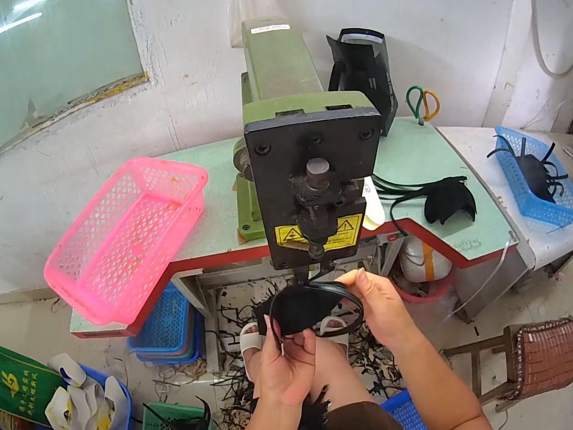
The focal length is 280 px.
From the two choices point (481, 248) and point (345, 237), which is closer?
point (345, 237)

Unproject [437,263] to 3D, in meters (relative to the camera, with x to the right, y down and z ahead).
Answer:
(0.605, 0.187, 0.997)

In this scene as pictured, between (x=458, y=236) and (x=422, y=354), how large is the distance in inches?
12.26

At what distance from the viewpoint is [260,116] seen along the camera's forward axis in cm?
14.5

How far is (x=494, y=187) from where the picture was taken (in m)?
0.585

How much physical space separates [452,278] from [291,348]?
114.6cm

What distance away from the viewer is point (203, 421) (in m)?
0.789

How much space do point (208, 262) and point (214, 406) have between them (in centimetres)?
80.9

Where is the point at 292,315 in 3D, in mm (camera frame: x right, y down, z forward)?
(7, 112, 300)

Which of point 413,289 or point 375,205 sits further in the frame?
point 413,289

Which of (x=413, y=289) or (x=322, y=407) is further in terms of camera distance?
(x=413, y=289)

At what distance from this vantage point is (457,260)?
1.585 feet

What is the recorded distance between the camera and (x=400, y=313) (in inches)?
11.88

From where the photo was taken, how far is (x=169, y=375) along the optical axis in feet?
3.463

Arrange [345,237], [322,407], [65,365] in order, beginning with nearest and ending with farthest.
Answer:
[345,237]
[322,407]
[65,365]

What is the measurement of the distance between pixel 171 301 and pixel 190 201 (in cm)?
85.9

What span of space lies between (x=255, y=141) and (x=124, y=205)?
613 mm

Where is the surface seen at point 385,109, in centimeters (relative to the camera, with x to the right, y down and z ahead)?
(24.1, -26.4, 63.0)

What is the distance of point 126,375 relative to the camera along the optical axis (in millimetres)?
1047

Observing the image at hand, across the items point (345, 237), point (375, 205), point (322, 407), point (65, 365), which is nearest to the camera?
point (345, 237)

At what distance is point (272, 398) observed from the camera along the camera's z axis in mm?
286

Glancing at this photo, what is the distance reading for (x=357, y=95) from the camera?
6.08 inches

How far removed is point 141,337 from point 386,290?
1.202 meters
